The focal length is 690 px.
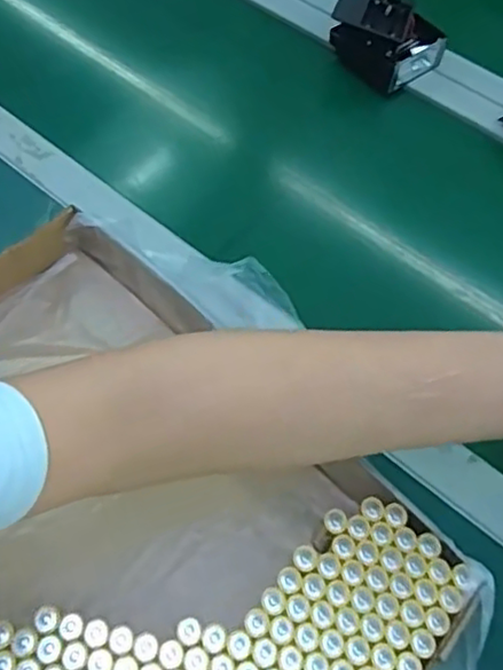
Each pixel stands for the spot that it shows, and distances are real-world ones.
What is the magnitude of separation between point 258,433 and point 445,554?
0.478ft

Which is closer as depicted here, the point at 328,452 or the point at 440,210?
the point at 328,452

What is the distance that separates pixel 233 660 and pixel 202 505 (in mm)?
103

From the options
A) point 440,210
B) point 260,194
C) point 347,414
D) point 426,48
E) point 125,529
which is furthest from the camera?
point 260,194

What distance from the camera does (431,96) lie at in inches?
28.04

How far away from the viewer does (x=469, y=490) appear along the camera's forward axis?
505 millimetres

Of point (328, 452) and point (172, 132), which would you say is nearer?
point (328, 452)

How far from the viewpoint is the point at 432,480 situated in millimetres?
505

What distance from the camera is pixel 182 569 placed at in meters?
0.478

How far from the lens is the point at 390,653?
41.9cm

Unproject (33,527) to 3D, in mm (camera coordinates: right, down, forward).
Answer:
(-141, 119, 485)

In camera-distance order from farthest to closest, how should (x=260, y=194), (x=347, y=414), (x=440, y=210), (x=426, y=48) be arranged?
(x=260, y=194) > (x=440, y=210) > (x=426, y=48) > (x=347, y=414)

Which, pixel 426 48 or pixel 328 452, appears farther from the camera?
pixel 426 48

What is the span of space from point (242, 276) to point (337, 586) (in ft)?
0.764

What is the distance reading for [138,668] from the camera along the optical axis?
0.410m

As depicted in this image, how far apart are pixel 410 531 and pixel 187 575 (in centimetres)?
14.3

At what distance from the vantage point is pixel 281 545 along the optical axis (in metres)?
0.479

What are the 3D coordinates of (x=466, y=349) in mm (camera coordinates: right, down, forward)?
(121, 6, 395)

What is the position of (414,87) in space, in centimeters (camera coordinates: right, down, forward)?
(17.6, -26.7, 70.4)

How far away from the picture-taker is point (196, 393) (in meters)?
0.376

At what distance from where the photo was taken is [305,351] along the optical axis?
1.266 feet

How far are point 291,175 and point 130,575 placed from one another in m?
1.314

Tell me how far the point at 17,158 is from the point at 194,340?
34.4cm
